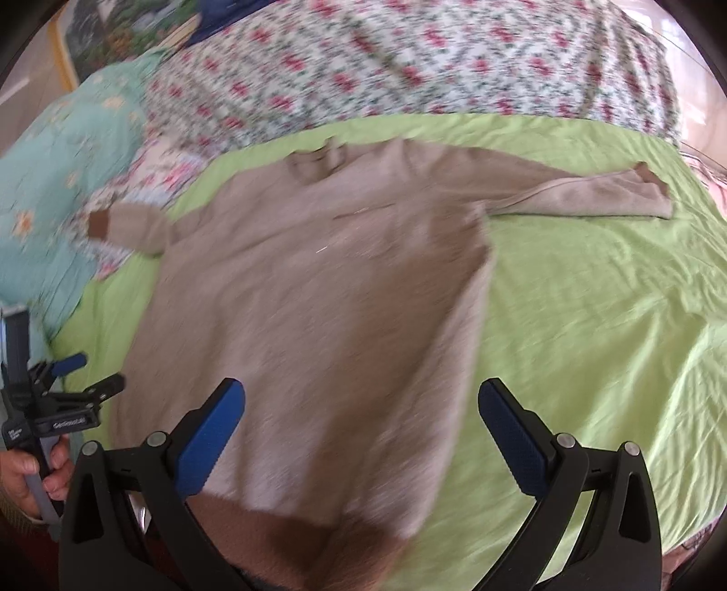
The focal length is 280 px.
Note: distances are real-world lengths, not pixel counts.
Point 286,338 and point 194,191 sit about 518 mm from each other.
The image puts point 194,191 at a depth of 535 mm.
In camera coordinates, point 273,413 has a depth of 204 mm.
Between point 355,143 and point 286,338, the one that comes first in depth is point 286,338.
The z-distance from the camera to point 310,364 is 228 mm.
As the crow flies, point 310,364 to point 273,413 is 52 mm.
